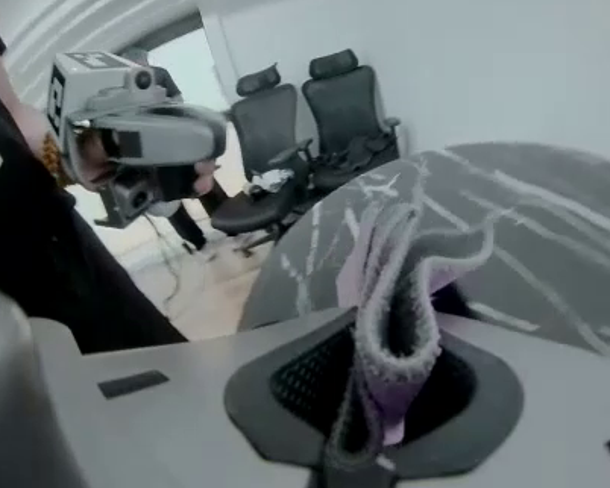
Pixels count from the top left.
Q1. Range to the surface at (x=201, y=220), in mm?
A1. Looks like 2096 millimetres.

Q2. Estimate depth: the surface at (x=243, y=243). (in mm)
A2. 1781 millimetres.

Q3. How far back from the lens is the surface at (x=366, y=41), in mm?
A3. Approximately 1155 millimetres.

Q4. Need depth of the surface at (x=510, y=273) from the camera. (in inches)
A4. Close to 8.3 inches.

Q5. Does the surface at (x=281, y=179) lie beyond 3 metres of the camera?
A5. No

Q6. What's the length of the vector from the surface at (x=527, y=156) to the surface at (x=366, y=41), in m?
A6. I get 1.462 metres.

